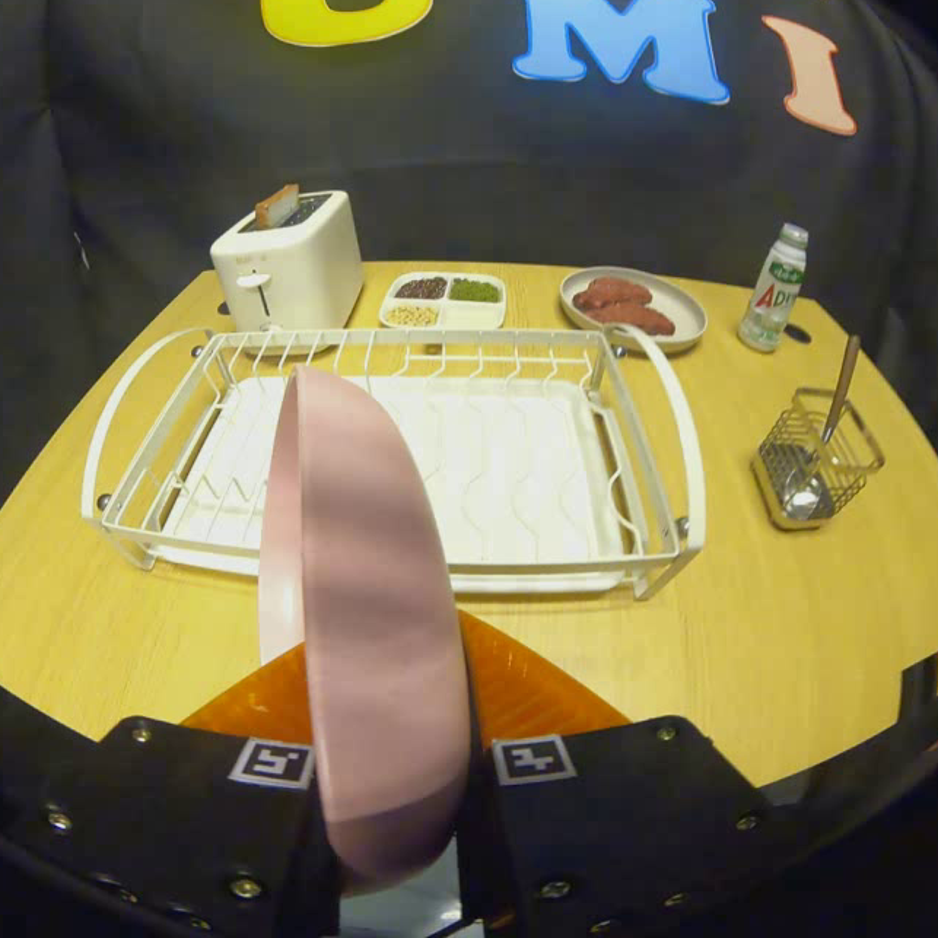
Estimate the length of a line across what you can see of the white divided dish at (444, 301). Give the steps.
Real size ≈ 16.4 cm
Opposite edges: (382, 300), (506, 300)
Size in the image = 506 - 382 = 124 px
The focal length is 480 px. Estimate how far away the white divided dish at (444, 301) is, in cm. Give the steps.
Distance = focal length · real size / size in the image = 480 · 16.4 / 124 = 63.5 cm
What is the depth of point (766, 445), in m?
0.353
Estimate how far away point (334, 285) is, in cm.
51.9
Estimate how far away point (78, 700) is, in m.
0.242
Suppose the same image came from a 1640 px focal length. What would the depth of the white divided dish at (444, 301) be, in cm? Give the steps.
Distance = focal length · real size / size in the image = 1640 · 16.4 / 124 = 216.9 cm
